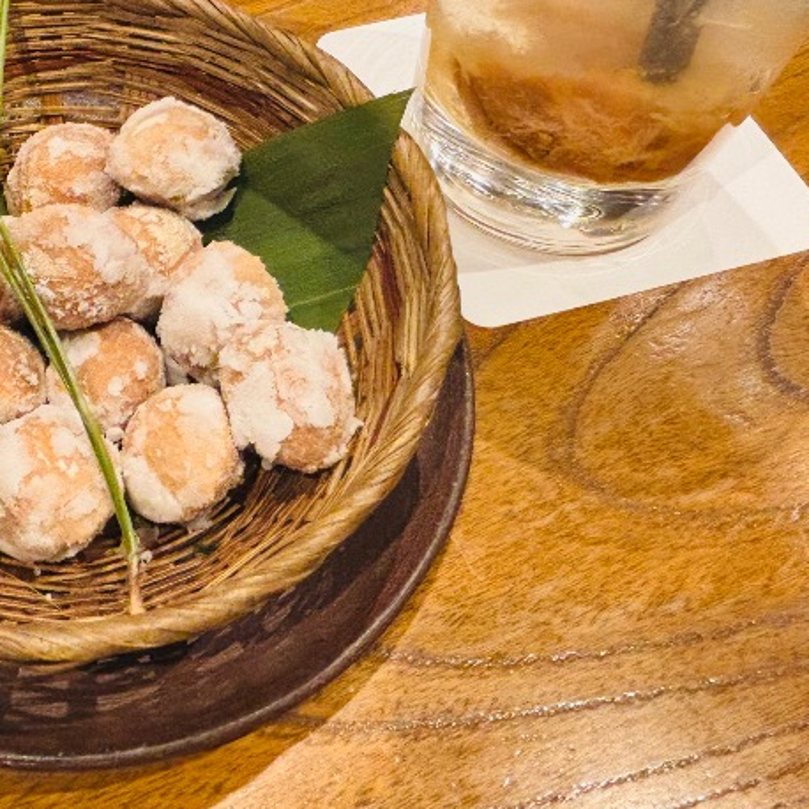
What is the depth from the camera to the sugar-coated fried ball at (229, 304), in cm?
22.7
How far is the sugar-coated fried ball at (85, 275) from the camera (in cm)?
22.3
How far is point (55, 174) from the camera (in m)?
0.244
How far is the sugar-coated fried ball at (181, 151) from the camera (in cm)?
23.6
